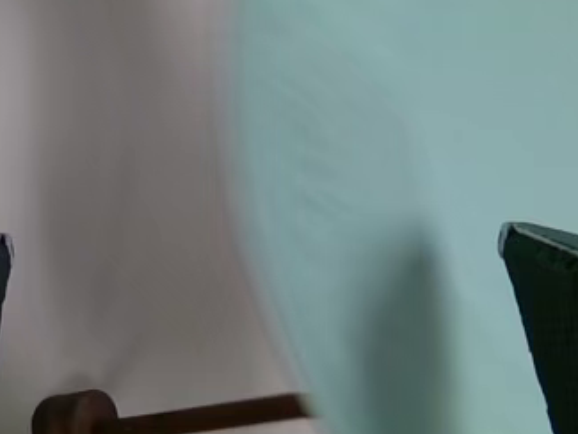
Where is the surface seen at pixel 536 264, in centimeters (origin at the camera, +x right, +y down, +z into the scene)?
(3.2, 0.6, 9.8)

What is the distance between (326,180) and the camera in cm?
11.7

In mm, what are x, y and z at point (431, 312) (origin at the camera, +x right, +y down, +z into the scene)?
(23, 16, 123)

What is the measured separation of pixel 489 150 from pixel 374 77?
0.075ft

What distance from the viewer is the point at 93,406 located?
0.225 m

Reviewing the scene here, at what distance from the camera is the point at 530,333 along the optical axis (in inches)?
4.01

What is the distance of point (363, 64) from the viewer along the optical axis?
127 millimetres

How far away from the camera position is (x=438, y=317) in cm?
12.3

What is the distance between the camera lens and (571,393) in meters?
0.092

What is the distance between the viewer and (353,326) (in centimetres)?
11.3

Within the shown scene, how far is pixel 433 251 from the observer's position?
0.123 metres

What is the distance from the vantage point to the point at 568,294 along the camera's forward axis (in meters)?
0.091

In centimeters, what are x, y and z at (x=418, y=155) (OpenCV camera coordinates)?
(2.1, -1.0, 12.0)
